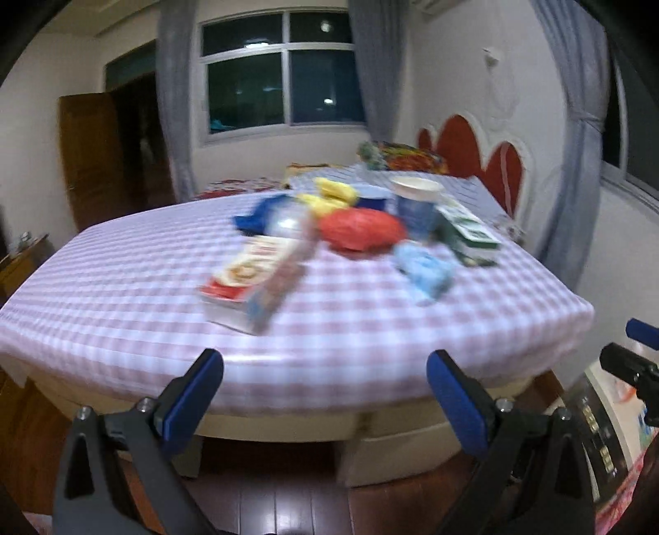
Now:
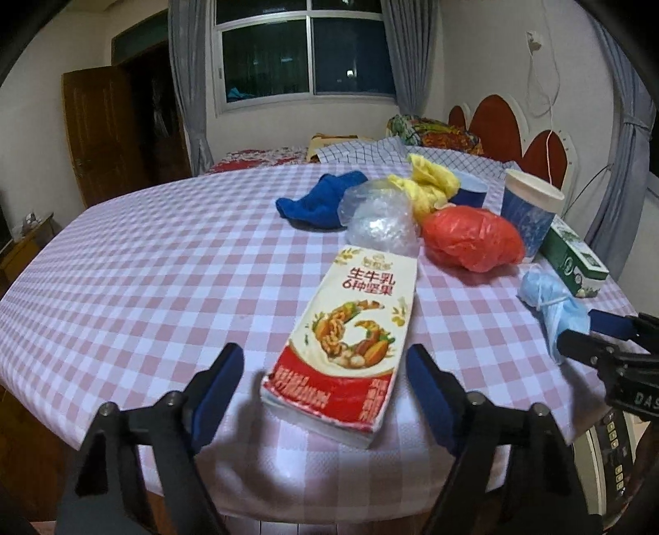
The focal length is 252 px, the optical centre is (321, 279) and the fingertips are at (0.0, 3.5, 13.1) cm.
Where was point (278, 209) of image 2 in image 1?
[234, 224]
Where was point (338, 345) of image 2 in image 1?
[239, 275]
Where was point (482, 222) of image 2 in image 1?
[355, 215]
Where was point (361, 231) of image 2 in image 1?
[273, 229]
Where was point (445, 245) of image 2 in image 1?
[330, 233]
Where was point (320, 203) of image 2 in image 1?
[259, 215]
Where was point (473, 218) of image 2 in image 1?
[349, 213]
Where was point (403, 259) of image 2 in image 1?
[292, 240]
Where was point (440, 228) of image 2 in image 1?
[328, 222]
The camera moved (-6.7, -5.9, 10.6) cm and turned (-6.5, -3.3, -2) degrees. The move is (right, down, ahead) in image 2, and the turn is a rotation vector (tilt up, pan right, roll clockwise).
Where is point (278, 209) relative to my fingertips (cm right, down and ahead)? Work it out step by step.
In image 1: (234, 224)
Lens distortion: too large to triangulate
Estimated depth ≈ 28.0 cm
Right of the camera ≈ -5.0 cm
Down from the camera ≈ -8.1 cm
Offset = (right, down, depth) - fingertips = (-5.0, -8.1, 28.0) - (0.0, 3.5, 13.1) = (-5.0, -11.6, 14.9) cm
If I closed now, would that point be between the fingertips? no
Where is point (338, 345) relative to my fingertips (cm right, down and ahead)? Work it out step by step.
In image 1: (239, 275)
Lens distortion: small
Without the rotation = (239, 275) rotated by (6.5, 3.3, 2) degrees = (255, 244)
Shift in y = 244 - 345 = -101 px
Pixels from centre = 244 - 279 = -35 px
Depth = (focal length × move down - pixels from centre × move ahead) / shift = (252 × (-5.9) - (-35) × 10.6) / (-101) = (-1486.8 - (-371)) / (-101) = -1115.8 / (-101) = 11.0 cm
Right of the camera = (x - centre x) × depth / focal length = (338 - 321) × 11.0 / 252 = 0.7 cm
Down from the camera = (y - centre y) × depth / focal length = (345 - 279) × 11.0 / 252 = 2.9 cm
Offset = (right, down, depth) - fingertips = (0.7, 2.9, 11.0) - (0.0, 3.5, 13.1) = (0.7, -0.6, -2.1) cm
If I closed now, would that point be between the fingertips? yes
